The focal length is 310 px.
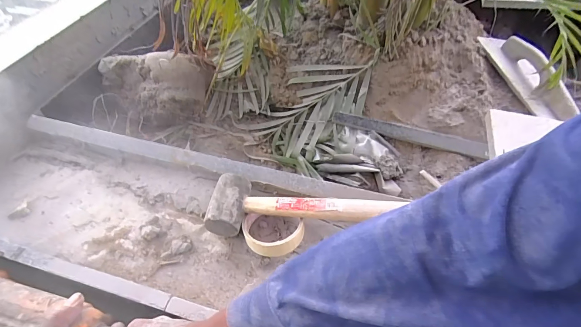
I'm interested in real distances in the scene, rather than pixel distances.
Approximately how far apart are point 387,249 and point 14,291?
0.405 metres

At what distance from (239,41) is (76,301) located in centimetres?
66.1

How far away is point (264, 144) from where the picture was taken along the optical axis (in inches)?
27.27

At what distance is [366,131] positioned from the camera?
0.664 metres

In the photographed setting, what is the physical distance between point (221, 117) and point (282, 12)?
1.142ft

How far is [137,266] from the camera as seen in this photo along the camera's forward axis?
0.423m

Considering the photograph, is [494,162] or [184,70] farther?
[184,70]

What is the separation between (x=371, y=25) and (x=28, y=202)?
70.6 cm

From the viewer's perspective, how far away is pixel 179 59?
0.621 m

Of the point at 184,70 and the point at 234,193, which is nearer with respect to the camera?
the point at 234,193

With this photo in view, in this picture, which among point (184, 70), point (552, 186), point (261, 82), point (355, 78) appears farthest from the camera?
point (261, 82)

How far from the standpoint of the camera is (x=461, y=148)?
624mm

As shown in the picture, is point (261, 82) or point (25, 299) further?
point (261, 82)

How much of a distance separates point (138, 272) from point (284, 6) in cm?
71.4

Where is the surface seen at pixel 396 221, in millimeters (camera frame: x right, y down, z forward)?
(74, 41, 217)

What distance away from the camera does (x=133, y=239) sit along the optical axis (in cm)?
44.6

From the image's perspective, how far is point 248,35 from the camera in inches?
30.30

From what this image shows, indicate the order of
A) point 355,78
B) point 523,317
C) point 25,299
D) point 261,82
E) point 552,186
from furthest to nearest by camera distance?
1. point 261,82
2. point 355,78
3. point 25,299
4. point 523,317
5. point 552,186

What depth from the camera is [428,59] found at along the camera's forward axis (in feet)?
2.157

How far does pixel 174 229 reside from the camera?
1.497 feet

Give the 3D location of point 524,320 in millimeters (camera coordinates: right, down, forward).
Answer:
(147, 99, 195)

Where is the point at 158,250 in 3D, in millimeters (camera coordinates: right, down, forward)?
(-187, 122, 437)

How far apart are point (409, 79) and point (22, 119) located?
705 mm
